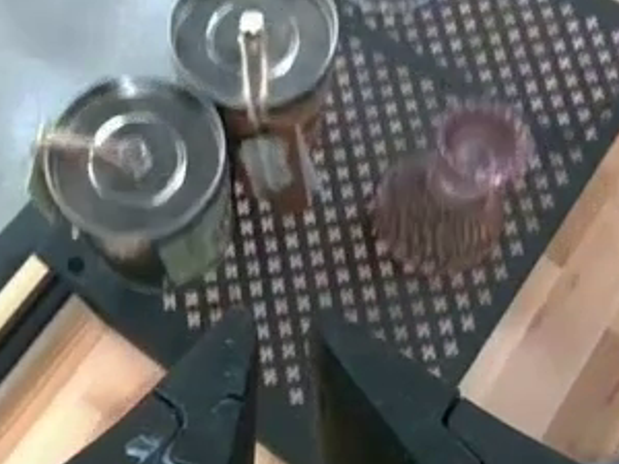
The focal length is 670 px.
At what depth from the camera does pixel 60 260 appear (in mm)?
346

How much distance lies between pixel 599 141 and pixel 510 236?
0.076 metres

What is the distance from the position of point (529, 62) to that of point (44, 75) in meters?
1.339

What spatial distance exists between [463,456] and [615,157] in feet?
1.769

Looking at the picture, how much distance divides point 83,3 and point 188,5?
142.2cm

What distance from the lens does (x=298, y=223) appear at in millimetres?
362

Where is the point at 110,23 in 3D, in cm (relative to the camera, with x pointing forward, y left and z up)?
(153.7, 47.2, 49.3)

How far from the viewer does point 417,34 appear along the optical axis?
1.339 feet

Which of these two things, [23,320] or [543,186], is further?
[23,320]

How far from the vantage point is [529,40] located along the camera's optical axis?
40.8 cm

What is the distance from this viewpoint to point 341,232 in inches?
14.24

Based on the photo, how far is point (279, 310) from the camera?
346 mm

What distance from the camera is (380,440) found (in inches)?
2.88

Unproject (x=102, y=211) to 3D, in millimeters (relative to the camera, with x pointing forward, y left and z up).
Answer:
(265, 85, 8)

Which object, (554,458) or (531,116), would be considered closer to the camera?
(554,458)

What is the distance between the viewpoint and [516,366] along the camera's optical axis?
493mm

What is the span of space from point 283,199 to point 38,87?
1.351m

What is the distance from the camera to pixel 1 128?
144.1cm

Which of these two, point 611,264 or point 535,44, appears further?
point 611,264

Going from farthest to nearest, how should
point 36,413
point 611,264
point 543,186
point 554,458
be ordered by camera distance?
point 611,264 → point 36,413 → point 543,186 → point 554,458

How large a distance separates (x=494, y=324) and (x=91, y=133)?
220 mm

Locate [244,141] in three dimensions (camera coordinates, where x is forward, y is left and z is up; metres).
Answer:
(0.290, 0.029, 0.039)

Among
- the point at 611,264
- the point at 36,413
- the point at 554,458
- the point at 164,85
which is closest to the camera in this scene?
the point at 554,458
